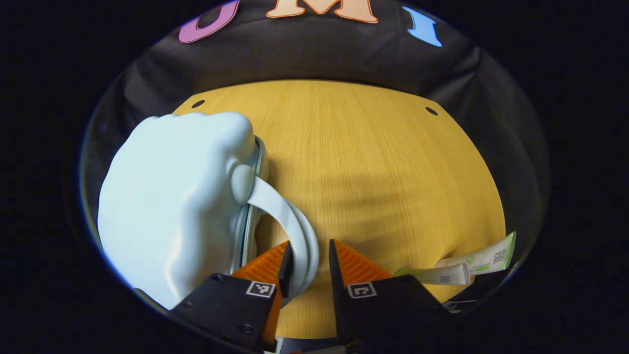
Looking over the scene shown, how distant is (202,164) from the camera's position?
0.312ft

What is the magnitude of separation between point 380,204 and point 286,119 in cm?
24.7

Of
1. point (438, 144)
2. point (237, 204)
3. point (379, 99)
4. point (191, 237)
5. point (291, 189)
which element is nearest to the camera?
point (191, 237)

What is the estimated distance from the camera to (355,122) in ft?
0.952

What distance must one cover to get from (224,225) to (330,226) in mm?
118

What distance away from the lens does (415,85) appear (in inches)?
15.62

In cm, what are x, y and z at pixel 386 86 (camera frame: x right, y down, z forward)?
(27.1, -40.1, 44.7)

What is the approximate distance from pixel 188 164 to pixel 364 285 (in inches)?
5.86

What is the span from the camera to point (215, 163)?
0.100 metres

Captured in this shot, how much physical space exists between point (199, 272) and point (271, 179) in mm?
161

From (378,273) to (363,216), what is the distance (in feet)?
0.371

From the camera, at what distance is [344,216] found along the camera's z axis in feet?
0.609

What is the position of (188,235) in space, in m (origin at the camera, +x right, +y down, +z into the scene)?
(-0.085, 0.043, 0.074)

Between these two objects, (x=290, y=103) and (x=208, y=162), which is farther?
(x=290, y=103)

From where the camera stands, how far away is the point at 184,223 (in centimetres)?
7.5

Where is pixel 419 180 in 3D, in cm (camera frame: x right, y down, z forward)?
(17.4, 0.0, 21.9)

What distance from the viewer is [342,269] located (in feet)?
0.281

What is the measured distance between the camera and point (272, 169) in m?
0.219

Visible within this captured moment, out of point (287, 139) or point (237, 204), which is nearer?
point (237, 204)

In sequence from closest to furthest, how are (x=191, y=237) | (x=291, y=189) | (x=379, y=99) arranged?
1. (x=191, y=237)
2. (x=291, y=189)
3. (x=379, y=99)

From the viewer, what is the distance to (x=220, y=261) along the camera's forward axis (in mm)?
92

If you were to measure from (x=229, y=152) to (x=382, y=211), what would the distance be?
0.190 metres

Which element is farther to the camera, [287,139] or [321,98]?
[321,98]
